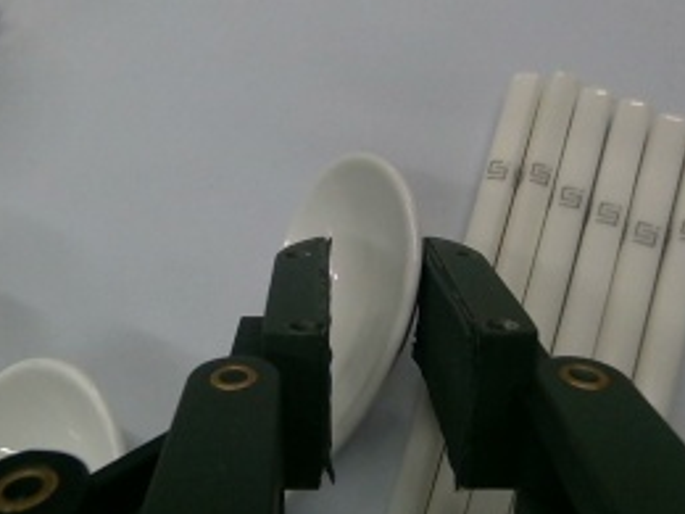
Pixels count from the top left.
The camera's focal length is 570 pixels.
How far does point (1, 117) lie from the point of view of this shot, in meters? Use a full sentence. As far as I can tell, point (1, 117) is 0.176m from the camera.
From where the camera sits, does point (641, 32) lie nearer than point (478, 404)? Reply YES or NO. NO
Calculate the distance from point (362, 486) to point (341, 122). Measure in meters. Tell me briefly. Measured in 3D, the distance from point (362, 486) to point (341, 122) is 0.089m.
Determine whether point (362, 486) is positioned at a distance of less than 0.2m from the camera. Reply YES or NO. YES
